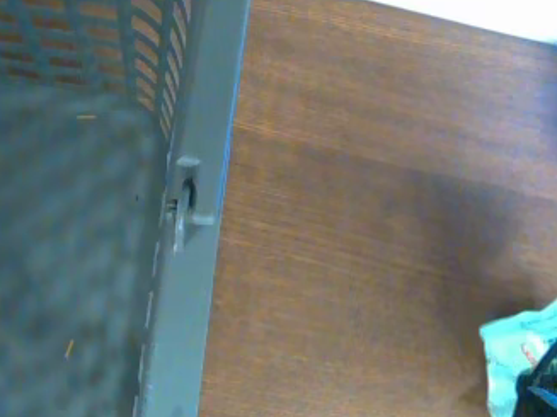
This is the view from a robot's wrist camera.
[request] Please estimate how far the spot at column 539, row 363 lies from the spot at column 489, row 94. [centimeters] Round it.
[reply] 24 cm.
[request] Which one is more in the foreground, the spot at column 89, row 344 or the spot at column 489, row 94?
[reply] The spot at column 89, row 344.
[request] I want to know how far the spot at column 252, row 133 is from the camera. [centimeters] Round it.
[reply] 48 cm.
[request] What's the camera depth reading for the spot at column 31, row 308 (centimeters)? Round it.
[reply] 41 cm.
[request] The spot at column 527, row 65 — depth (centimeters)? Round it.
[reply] 53 cm.
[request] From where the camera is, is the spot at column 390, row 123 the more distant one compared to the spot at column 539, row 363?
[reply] Yes.
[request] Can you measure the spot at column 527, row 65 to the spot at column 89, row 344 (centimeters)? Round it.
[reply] 46 cm.
